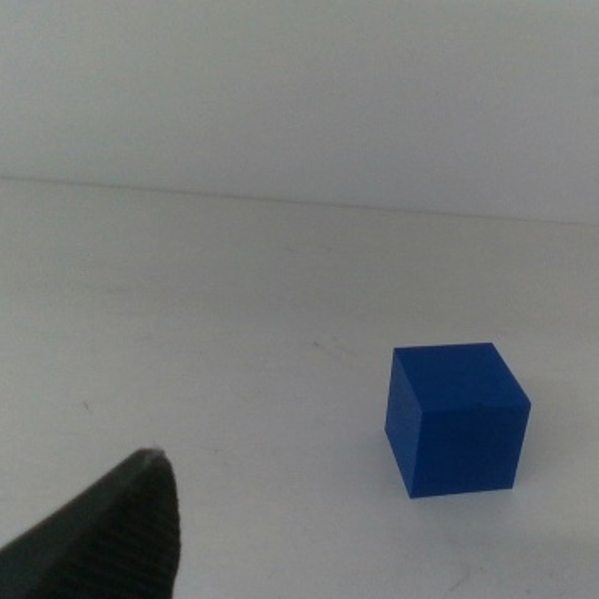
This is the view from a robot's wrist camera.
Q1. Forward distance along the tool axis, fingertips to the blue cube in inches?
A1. approx. 7.4 inches

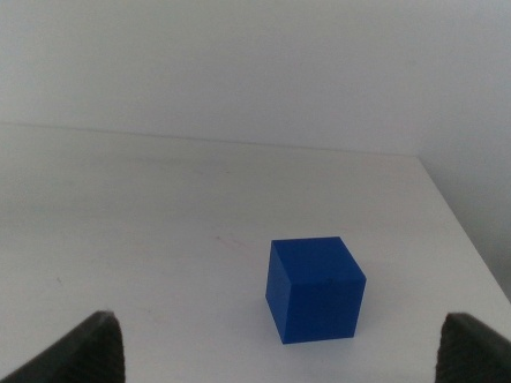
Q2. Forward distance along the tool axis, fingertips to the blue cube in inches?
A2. approx. 7.4 inches

